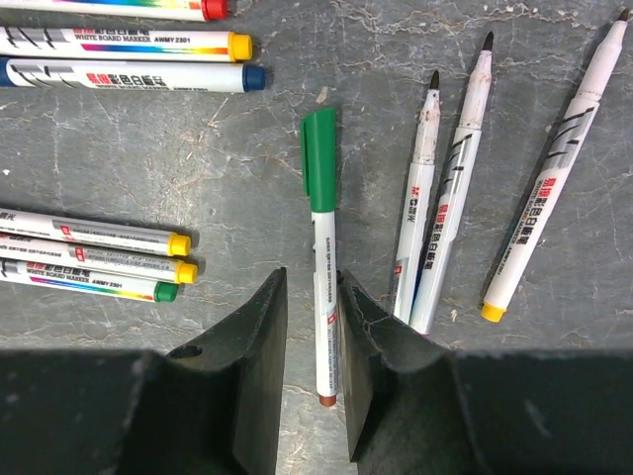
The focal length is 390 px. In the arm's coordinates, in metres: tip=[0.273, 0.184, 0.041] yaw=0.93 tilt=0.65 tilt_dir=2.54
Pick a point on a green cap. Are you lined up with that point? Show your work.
Green cap: at (319, 124)
Spot straight below the gripper: (313, 265)
Offset right in the image: about 0.002 m
Offset up in the image: about 0.060 m
Image right, in the arm's axes = (cos(yaw), sin(yaw)) = (cos(0.93), sin(0.93)) = (0.598, 0.802)
Image up, in the arm's axes = (-sin(yaw), cos(yaw)) = (-0.802, 0.598)
Move = offset right * image right + offset up * image up = 0.002 * (0.598, 0.802) + 0.060 * (-0.802, 0.598) = (-0.047, 0.037) m
New position = tip + move = (0.273, 0.184) + (-0.047, 0.037) = (0.226, 0.221) m
Distance to move = sqrt((-0.047)^2 + 0.037^2) = 0.060 m
Lined up (within 0.02 m)? 0.060 >= 0.02, so no
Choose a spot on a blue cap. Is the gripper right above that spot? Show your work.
Blue cap: at (253, 74)
Spot straight below the gripper: (313, 265)
Offset right in the image: about -0.024 m
Offset up in the image: about 0.078 m
Image right, in the arm's axes = (cos(yaw), sin(yaw)) = (cos(0.93), sin(0.93)) = (0.598, 0.802)
Image up, in the arm's axes = (-sin(yaw), cos(yaw)) = (-0.802, 0.598)
Move = offset right * image right + offset up * image up = -0.024 * (0.598, 0.802) + 0.078 * (-0.802, 0.598) = (-0.077, 0.027) m
New position = tip + move = (0.273, 0.184) + (-0.077, 0.027) = (0.196, 0.211) m
Distance to move = sqrt((-0.077)^2 + 0.027^2) = 0.082 m
Lined up (within 0.02 m)? 0.082 >= 0.02, so no
